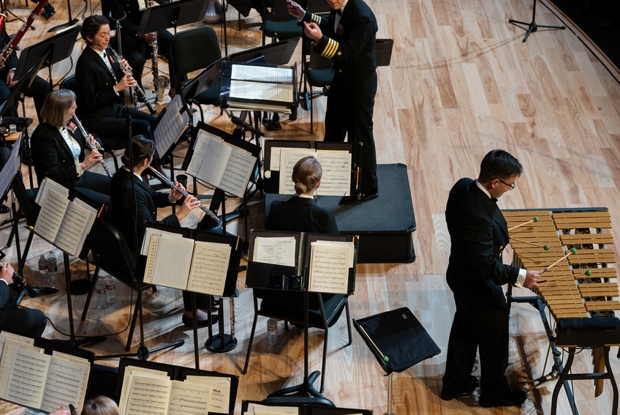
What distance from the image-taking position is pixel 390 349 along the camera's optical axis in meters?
8.25

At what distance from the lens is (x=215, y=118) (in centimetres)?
1450

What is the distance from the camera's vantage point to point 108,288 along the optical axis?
10.8 metres

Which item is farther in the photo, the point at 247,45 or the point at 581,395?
the point at 247,45

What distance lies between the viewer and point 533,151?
1324 centimetres

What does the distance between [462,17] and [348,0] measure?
6.94 metres

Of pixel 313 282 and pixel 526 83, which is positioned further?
pixel 526 83

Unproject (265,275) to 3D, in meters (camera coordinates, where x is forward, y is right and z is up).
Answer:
(8.11, -0.22, -0.34)

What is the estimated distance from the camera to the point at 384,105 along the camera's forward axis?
1462 cm

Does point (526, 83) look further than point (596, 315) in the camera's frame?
Yes

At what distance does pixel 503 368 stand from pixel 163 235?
2.03 metres

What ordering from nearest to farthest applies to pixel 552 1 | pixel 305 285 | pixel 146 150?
pixel 305 285 → pixel 146 150 → pixel 552 1

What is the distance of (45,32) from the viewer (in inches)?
674

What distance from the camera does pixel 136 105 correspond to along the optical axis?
14714mm

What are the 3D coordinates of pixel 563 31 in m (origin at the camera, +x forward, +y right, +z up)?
(16.74, 2.62, 1.82)

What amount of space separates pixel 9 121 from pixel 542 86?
5409 millimetres

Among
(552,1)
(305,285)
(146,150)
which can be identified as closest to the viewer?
(305,285)

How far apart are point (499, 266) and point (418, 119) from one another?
19.8 ft

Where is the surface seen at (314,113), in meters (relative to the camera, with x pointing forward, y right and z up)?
(14.56, 0.04, 0.84)

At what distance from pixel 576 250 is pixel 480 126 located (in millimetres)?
5125

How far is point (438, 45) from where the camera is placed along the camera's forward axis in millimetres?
16357

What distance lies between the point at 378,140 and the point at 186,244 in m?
5.64

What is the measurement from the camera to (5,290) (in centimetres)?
914
